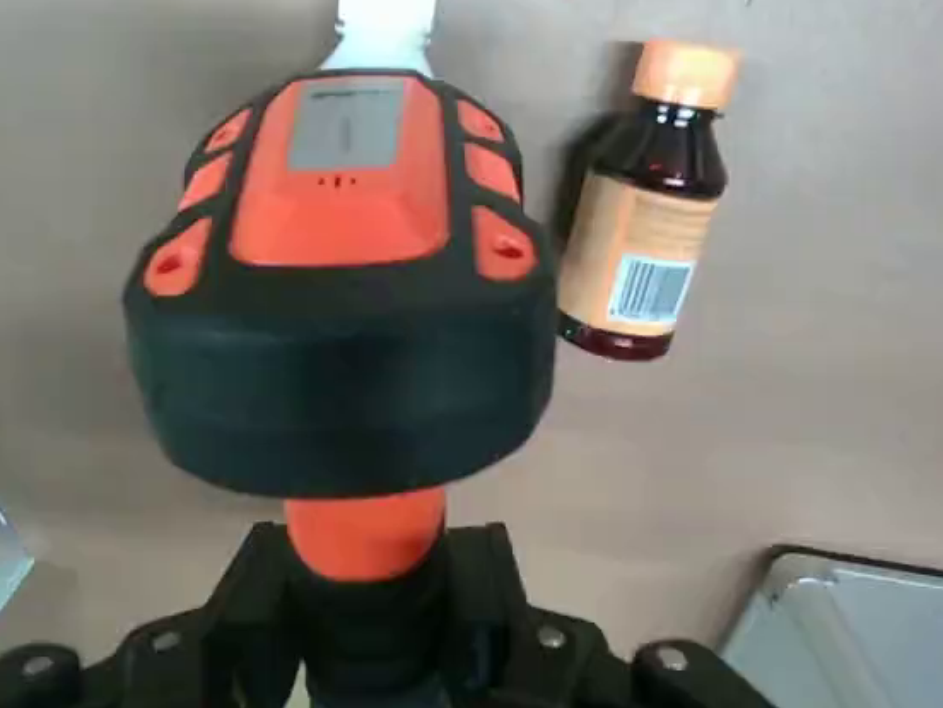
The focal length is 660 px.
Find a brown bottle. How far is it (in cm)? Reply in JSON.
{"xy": [643, 231], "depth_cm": 20.6}
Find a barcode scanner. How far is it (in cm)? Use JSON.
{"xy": [340, 274], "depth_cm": 8.0}
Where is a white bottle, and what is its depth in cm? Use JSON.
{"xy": [386, 4], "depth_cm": 18.7}
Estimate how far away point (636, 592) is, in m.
0.33
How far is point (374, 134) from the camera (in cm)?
10.7
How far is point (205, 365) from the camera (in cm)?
7.5
